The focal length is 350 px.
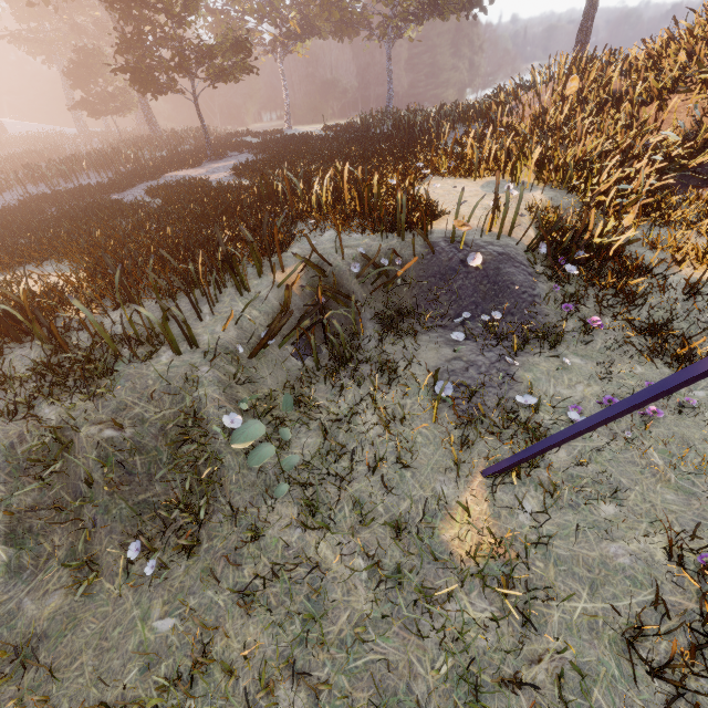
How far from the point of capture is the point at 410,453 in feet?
15.1

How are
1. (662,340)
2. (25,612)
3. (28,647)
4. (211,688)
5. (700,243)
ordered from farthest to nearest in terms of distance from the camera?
(700,243) > (662,340) > (25,612) > (28,647) > (211,688)

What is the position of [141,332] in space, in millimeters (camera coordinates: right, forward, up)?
(-3435, 5711, 348)

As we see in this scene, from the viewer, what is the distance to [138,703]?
2.88 metres

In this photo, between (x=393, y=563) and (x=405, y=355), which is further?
(x=405, y=355)

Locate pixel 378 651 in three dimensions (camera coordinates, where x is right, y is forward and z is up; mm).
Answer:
(219, 3111, -2611)

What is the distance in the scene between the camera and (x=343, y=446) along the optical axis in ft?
15.8

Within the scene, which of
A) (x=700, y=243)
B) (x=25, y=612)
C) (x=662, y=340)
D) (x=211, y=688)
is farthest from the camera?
(x=700, y=243)

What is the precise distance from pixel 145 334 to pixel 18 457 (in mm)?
2300

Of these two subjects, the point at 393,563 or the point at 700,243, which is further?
the point at 700,243

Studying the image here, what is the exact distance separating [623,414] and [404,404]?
282 cm

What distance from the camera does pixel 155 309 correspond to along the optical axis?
21.4 feet

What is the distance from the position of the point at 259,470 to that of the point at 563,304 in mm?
5632

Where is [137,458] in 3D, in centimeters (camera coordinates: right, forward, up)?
(-268, 439, -130)

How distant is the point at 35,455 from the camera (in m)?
4.38

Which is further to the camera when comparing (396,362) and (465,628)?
(396,362)

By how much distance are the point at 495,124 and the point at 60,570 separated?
1870 centimetres

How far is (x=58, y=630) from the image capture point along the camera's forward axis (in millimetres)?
3547

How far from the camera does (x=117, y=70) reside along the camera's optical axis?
16.8 metres

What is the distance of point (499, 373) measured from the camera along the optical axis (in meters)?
5.66

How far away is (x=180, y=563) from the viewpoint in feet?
13.0

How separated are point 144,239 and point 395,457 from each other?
27.3 ft

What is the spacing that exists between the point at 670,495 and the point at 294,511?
13.8 feet
